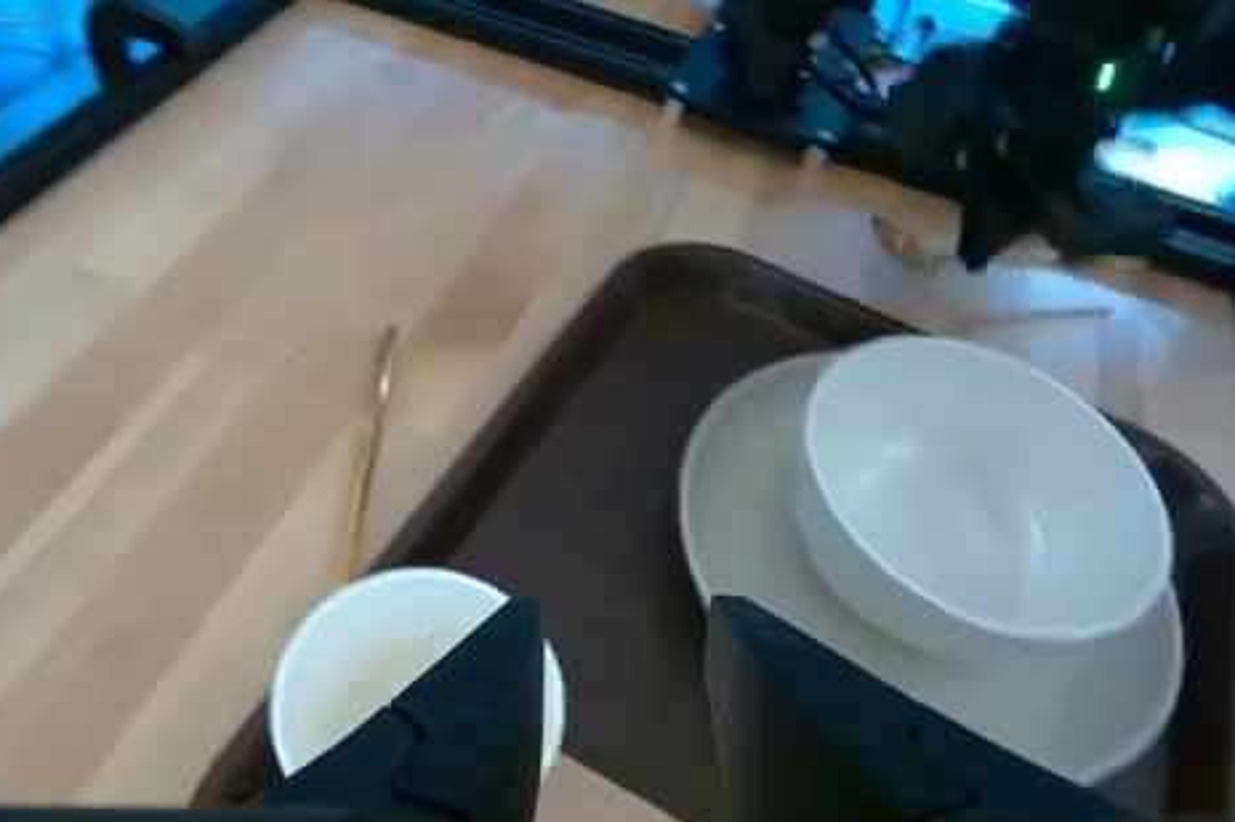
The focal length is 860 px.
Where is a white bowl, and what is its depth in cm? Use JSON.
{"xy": [983, 520], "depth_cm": 41.2}
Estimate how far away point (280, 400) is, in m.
0.433
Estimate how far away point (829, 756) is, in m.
0.070
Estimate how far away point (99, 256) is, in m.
0.476
